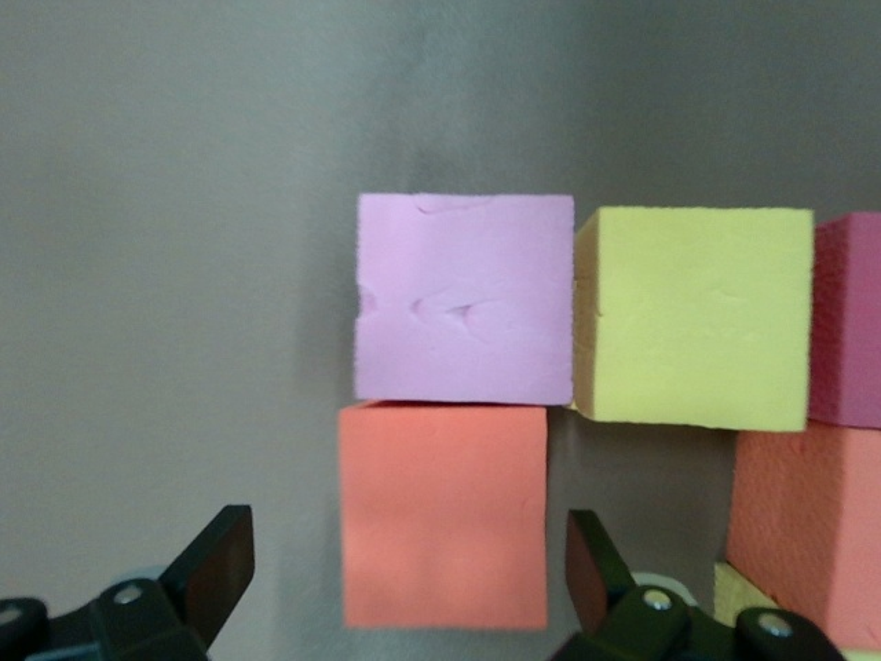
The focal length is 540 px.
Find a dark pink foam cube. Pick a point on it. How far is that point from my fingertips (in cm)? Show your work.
Where the fingertips would meet: at (411, 538), depth ≈ 16.4 cm
Dark pink foam cube: at (848, 320), depth ≈ 14.5 cm
Forward = object depth - fingertip depth = 14.5 - 16.4 = -1.9 cm
Right of the fingertips ≈ 12.1 cm
Down from the fingertips ≈ -6.7 cm
Straight-line distance = √(forward² + right² + down²) = √((-1.9)² + 12.1² + (-6.7)²) = 14.0 cm
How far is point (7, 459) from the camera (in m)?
0.218
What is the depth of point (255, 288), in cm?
21.5
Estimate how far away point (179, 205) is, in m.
0.218
